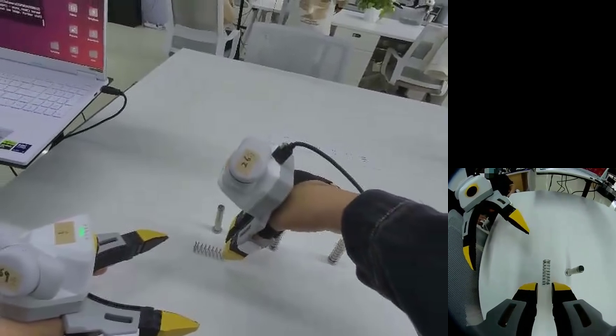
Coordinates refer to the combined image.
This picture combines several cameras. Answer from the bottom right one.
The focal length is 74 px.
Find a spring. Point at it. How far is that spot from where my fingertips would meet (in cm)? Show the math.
Where the fingertips would meet: pixel (544, 284), depth ≈ 12.5 cm
Spring: pixel (546, 272), depth ≈ 14.9 cm
Forward = object depth - fingertip depth = 14.9 - 12.5 = 2.4 cm
Right of the fingertips ≈ 0.5 cm
Down from the fingertips ≈ -1.8 cm
Total distance = sqrt(forward^2 + right^2 + down^2) = sqrt(2.4^2 + 0.5^2 + (-1.8)^2) = 3.0 cm
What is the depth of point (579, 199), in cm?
27.3
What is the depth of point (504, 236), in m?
0.184
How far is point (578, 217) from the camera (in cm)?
21.4
